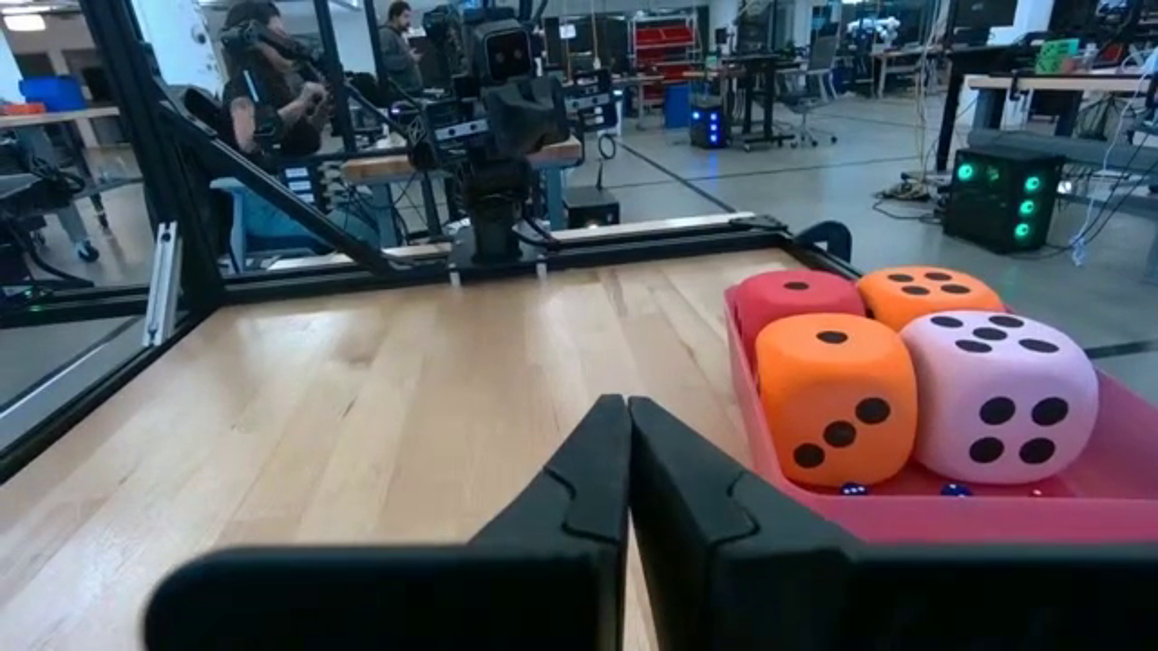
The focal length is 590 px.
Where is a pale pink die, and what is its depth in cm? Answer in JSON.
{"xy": [996, 389], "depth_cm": 30.4}
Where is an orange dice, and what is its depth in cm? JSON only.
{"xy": [833, 395], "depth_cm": 31.3}
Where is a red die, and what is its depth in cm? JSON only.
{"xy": [797, 293], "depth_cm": 40.4}
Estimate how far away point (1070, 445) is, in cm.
31.1
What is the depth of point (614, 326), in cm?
57.5
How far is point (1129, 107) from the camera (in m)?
2.81
